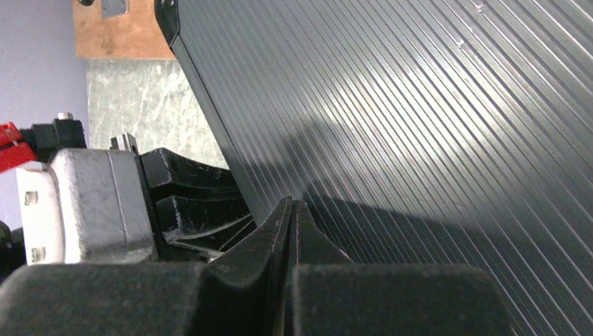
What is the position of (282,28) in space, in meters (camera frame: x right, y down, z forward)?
(-0.006, -0.061, 0.148)

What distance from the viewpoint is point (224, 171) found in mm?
216

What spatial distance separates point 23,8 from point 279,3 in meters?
0.72

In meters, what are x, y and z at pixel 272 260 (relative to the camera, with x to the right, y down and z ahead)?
(-0.006, 0.022, 0.082)

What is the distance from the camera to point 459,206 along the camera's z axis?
4.12 inches

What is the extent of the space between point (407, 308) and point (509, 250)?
0.08 metres

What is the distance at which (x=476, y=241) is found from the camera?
0.335 feet

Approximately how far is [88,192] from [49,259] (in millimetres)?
23

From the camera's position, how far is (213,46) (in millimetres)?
185

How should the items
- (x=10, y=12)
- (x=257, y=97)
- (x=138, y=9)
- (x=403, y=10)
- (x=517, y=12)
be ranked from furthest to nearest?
1. (x=10, y=12)
2. (x=138, y=9)
3. (x=257, y=97)
4. (x=403, y=10)
5. (x=517, y=12)

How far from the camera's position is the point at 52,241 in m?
0.11

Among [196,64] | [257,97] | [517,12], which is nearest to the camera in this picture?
[517,12]

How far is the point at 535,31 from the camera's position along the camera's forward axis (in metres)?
0.09

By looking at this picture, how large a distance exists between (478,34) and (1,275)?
0.22m

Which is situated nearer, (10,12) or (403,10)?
(403,10)

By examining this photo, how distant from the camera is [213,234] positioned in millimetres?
190

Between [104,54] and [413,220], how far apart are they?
0.59 m

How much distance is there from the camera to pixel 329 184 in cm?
14.0

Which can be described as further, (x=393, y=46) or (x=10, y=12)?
(x=10, y=12)

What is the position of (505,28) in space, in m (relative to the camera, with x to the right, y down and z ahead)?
(0.057, -0.038, 0.089)

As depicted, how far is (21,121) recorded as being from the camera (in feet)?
2.21

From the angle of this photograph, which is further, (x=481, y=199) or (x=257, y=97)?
(x=257, y=97)
